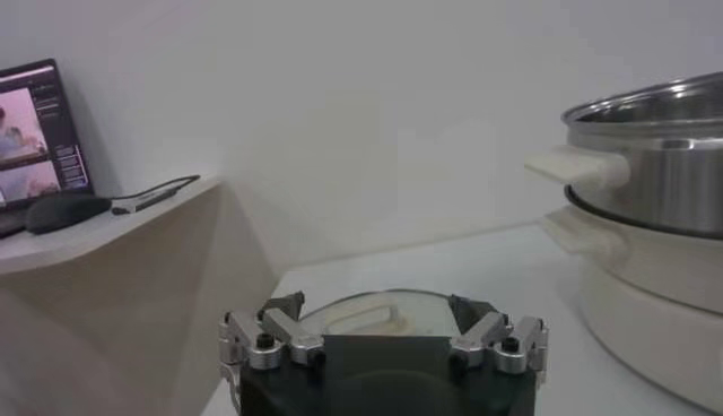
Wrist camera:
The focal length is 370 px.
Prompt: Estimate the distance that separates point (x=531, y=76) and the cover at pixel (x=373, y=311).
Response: around 0.459 m

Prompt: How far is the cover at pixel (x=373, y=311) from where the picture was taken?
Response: around 0.399 m

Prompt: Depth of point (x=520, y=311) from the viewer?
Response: around 0.438 m

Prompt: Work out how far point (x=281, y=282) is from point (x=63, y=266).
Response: around 0.490 m

